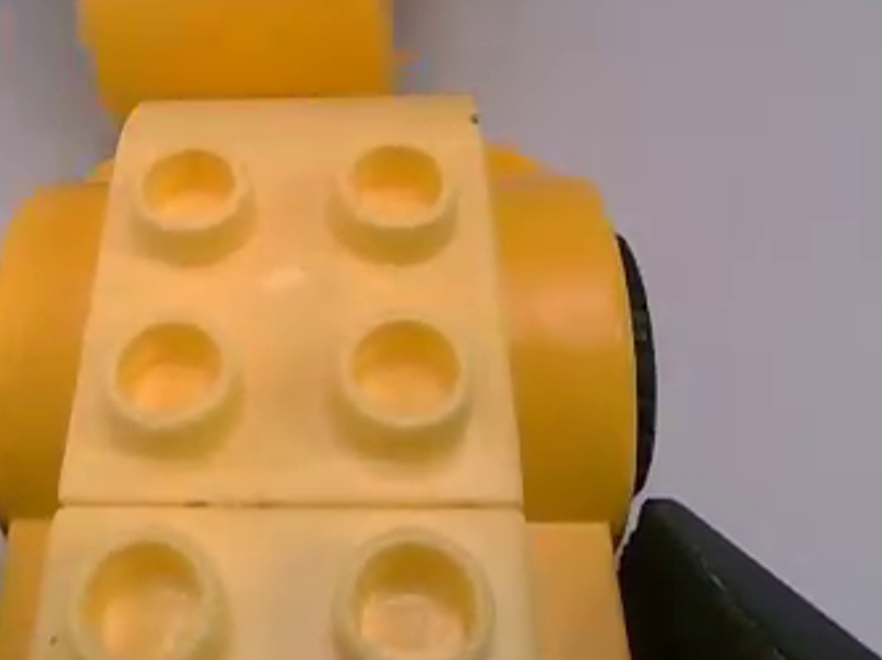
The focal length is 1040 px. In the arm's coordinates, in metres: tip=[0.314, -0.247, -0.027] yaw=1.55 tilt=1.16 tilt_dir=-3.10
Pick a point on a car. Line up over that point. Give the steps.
Car: pixel (289, 339)
Going straight down, the gripper lands at: (294, 561)
Error right in the image ≈ 0.004 m
Error up in the image ≈ 0.007 m
Image right, in the arm's axes = (cos(yaw), sin(yaw)) = (cos(1.55), sin(1.55)) = (0.021, 1.000)
Image up, in the arm's axes = (-sin(yaw), cos(yaw)) = (-1.000, 0.021)
Move = error right · image right + error up · image up = 0.004 · (0.021, 1.000) + 0.007 · (-1.000, 0.021) = (-0.007, 0.004) m
New position = tip + move = (0.314, -0.247) + (-0.007, 0.004) = (0.307, -0.243) m
Distance to move = √((-0.007)² + 0.004²) = 0.008 m
Lined up before the move (within 0.02 m)? 0.008 < 0.02, so yes
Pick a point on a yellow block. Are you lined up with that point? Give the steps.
Yellow block: pixel (233, 19)
Going straight down, the gripper lands at: (294, 561)
Error right in the image ≈ -0.003 m
Error up in the image ≈ 0.050 m
Image right, in the arm's axes = (cos(yaw), sin(yaw)) = (cos(1.55), sin(1.55)) = (0.021, 1.000)
Image up, in the arm's axes = (-sin(yaw), cos(yaw)) = (-1.000, 0.021)
Move = error right · image right + error up · image up = -0.003 · (0.021, 1.000) + 0.050 · (-1.000, 0.021) = (-0.050, -0.002) m
New position = tip + move = (0.314, -0.247) + (-0.050, -0.002) = (0.264, -0.249) m
Distance to move = √((-0.050)² + (-0.002)²) = 0.050 m
Lined up (within 0.02 m)? 0.050 ≥ 0.02, so no
